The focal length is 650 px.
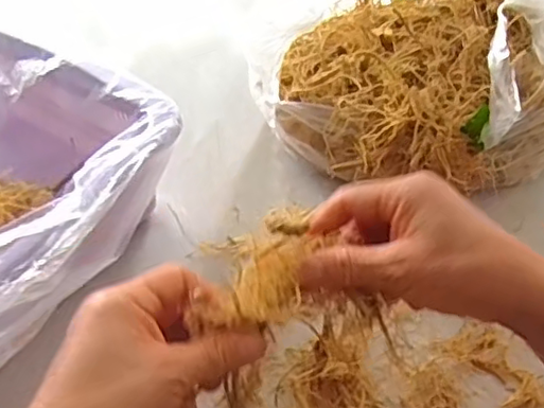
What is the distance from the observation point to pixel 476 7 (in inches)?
20.85

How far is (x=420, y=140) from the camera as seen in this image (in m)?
0.461

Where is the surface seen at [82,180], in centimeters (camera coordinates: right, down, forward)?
(-11.7, -1.5, 44.5)

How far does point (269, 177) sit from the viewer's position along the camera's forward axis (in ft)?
2.025

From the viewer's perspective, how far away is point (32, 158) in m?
0.561

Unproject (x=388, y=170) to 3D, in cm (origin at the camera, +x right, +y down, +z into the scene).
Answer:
(9.1, -2.6, 48.9)

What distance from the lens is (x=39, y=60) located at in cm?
53.8

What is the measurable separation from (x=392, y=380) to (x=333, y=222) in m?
0.139

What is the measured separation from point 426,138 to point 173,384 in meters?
0.248

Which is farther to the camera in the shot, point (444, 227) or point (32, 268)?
point (32, 268)

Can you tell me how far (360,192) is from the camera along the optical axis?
0.355m

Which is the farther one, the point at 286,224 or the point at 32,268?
the point at 32,268

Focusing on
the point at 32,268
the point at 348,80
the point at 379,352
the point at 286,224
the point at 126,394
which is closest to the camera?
the point at 126,394

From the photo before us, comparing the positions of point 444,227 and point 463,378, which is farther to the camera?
point 463,378

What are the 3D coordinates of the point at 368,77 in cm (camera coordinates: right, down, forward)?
(7.6, -9.8, 49.7)

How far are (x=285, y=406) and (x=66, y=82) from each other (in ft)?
0.975

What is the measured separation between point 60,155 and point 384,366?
303 millimetres

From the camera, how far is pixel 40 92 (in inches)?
21.21

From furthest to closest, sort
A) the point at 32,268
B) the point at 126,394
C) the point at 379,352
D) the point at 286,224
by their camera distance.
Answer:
the point at 379,352, the point at 32,268, the point at 286,224, the point at 126,394

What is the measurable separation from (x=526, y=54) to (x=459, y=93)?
63 mm

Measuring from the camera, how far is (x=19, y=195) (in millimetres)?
503

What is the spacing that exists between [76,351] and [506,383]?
0.888ft

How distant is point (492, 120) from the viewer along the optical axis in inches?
17.91
